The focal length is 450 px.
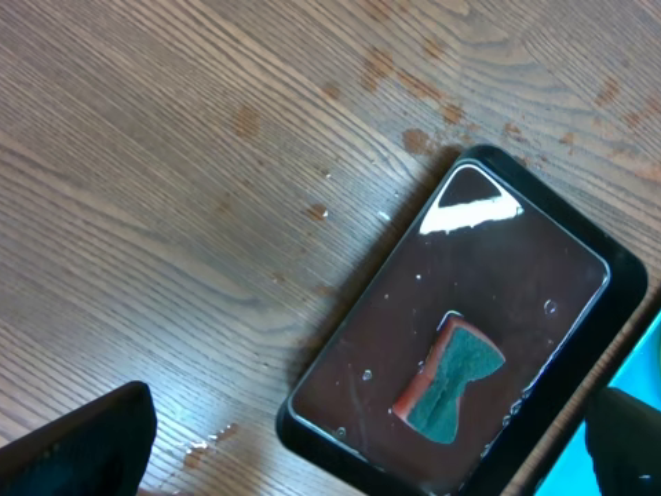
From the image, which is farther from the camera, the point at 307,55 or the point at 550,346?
the point at 550,346

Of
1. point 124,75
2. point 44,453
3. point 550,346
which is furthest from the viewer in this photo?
point 550,346

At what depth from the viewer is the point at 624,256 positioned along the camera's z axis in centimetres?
33.8

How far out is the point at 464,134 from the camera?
1.150 feet

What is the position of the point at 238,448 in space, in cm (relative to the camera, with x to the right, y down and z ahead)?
(-7.3, 16.3, 37.1)

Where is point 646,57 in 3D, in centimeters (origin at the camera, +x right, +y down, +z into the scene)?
(26.4, -16.0, 34.8)

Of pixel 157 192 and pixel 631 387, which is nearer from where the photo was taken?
pixel 157 192

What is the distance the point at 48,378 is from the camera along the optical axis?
36.1cm

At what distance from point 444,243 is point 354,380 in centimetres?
13.4

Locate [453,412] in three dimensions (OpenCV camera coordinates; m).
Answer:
(0.103, 0.137, 0.363)

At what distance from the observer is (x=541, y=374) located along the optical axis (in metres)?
0.370

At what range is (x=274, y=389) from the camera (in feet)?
1.203

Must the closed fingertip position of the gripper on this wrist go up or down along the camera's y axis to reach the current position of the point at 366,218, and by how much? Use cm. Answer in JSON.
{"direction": "up", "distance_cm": 5.7}

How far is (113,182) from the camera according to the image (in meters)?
0.347

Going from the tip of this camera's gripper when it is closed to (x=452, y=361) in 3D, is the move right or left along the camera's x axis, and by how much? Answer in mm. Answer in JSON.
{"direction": "right", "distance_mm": 88}

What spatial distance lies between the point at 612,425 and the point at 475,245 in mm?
284

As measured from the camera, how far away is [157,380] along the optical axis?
1.191 feet

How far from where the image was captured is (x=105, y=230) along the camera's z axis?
351 millimetres

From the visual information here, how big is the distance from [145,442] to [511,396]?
347mm

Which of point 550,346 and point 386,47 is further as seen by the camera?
point 550,346

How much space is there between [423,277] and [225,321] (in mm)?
161

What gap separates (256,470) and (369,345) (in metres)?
0.140

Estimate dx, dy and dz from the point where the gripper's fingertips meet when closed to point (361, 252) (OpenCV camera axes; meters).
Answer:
(0.018, -0.030, 0.263)

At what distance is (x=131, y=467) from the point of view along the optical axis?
0.298ft

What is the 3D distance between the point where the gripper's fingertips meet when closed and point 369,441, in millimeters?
305

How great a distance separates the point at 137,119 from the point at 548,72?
1.058 ft

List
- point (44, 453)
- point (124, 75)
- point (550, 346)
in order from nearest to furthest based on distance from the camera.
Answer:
point (44, 453) → point (124, 75) → point (550, 346)
